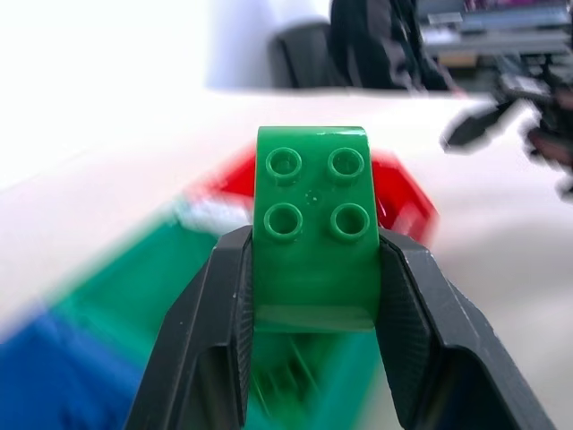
The studded green block at pixel (x=314, y=216) sits 9.1 centimetres from the camera.
The surface at (x=456, y=314) sits 6.2 centimetres from the camera.
The surface at (x=240, y=372) sits 6.5 centimetres from the camera.
